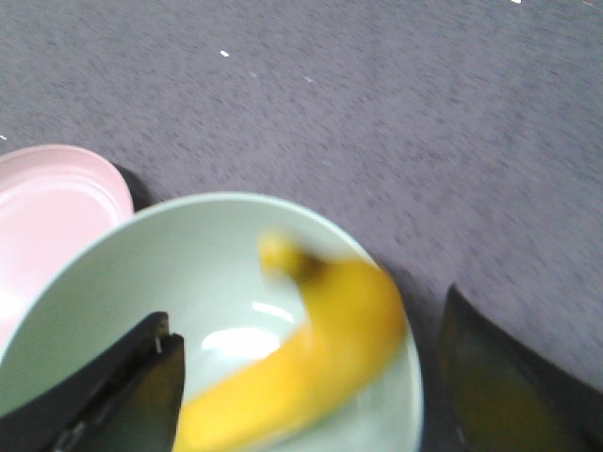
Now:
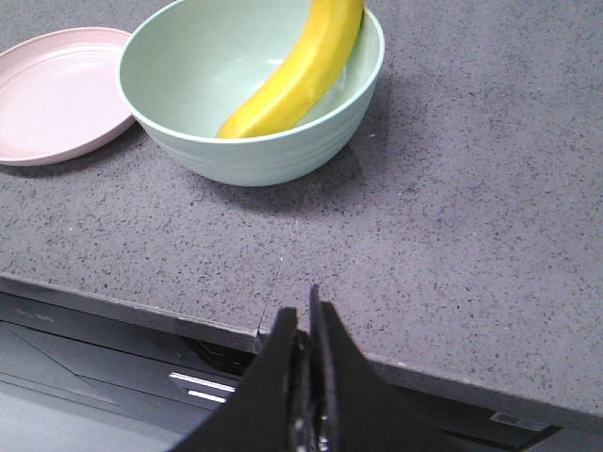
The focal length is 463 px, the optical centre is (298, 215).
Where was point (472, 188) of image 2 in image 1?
out of view
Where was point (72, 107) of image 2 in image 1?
[26, 273]
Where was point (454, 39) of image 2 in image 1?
[593, 257]
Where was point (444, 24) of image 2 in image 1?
[581, 219]
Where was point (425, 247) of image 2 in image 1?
out of view
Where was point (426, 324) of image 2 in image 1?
out of view
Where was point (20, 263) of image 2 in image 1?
out of view
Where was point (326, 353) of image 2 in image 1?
on the gripper
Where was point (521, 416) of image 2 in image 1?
out of view
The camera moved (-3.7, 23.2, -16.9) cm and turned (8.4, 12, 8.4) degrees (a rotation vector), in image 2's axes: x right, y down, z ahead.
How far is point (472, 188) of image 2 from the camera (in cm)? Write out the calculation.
In image 1: out of view, so can't triangulate
Estimated depth ≈ 36.7 cm
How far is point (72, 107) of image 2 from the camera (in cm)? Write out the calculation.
In image 1: (26, 273)
Lens distortion: small
Corrected for the turn = (26, 273) rotated by (-8.4, -12, -8.4) degrees = (-120, 416)
Disparity in y = 416 − 107 = 309 px
Pixels from centre = 416 − 215 = 201 px
Depth = (focal length × move down − pixels from centre × move ahead) / disparity = (463 × 23.2 − 201 × (-16.9)) / 309 = (10741.6 − (-3396.9)) / 309 = 14138.5 / 309 = 45.8 cm
